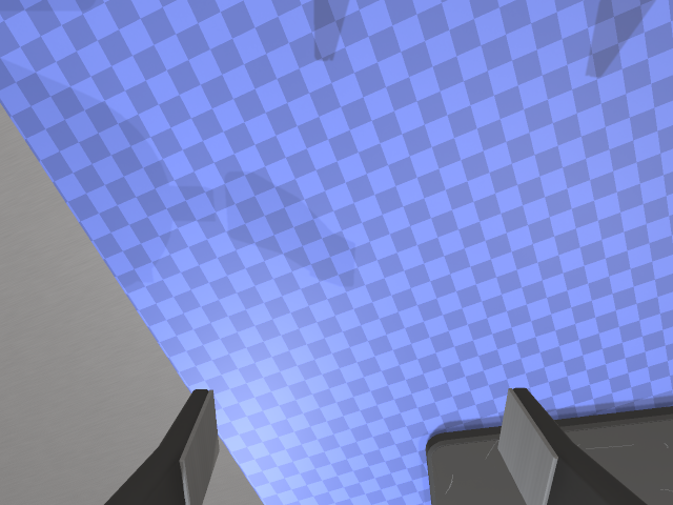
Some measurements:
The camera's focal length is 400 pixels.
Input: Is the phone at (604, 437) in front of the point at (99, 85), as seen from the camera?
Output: no
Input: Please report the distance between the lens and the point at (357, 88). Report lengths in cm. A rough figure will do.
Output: 16 cm
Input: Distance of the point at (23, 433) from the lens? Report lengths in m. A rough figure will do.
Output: 1.29 m
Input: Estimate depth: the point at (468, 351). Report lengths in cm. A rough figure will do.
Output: 20 cm
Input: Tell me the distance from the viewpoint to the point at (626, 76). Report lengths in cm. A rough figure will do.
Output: 16 cm
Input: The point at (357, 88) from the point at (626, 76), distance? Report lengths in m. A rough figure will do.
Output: 0.10 m
